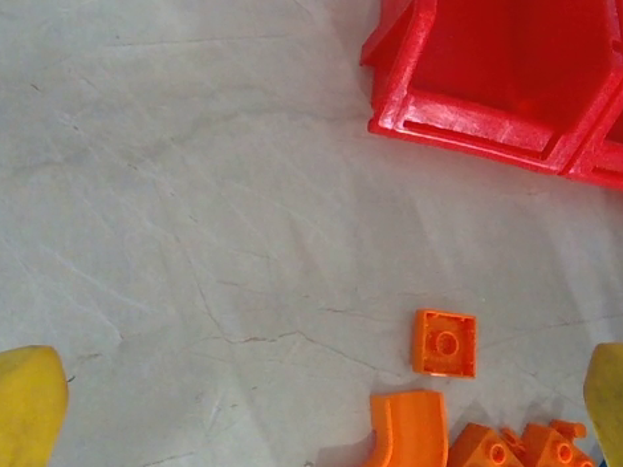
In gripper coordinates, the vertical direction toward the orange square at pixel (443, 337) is down.
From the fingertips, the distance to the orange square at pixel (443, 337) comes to 20 centimeters.
